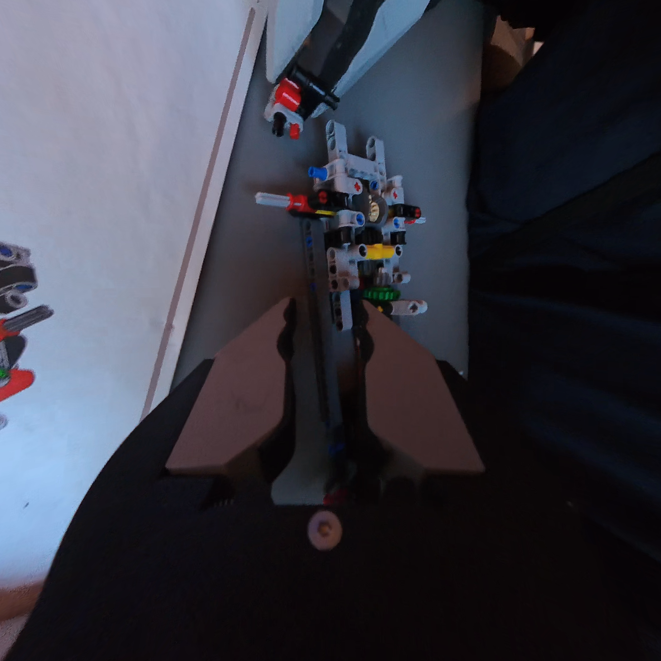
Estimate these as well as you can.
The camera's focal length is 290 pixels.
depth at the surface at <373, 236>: 0.161m
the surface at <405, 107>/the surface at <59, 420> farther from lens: the surface at <405, 107>
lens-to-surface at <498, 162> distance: 0.238m
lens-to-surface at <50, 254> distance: 0.091m
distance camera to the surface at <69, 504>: 0.096m
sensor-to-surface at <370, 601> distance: 0.042m
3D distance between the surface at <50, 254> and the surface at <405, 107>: 0.236m
